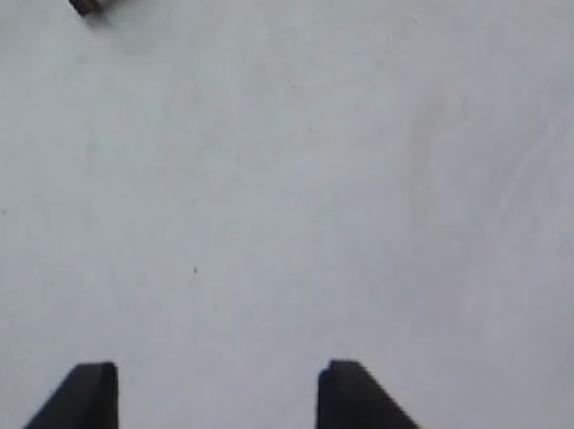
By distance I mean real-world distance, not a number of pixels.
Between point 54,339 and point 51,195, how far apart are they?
0.060 meters

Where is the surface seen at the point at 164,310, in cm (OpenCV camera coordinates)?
(-4.8, 3.7, 31.4)

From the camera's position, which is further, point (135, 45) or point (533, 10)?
point (135, 45)

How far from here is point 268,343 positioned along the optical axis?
0.303 meters

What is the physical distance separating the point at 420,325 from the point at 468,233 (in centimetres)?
3.7

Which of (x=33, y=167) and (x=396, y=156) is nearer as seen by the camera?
(x=396, y=156)

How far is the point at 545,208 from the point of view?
0.293m

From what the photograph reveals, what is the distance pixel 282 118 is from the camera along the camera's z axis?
32.0 cm

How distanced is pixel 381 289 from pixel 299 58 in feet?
0.319

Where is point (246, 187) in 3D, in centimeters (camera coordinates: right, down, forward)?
(-1.6, -1.1, 31.7)

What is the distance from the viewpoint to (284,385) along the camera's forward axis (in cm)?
29.9

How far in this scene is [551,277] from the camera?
11.33 inches

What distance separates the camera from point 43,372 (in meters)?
0.319

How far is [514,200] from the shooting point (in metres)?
0.295

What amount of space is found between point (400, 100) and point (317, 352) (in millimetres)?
100

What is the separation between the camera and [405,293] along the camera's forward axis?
29.7cm

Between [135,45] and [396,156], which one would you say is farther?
[135,45]

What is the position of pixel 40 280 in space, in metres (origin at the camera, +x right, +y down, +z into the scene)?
(-0.102, 0.028, 0.327)

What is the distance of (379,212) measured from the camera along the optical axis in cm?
30.4

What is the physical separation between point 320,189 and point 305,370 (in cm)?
6.8

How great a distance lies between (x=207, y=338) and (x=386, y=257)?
0.074 meters
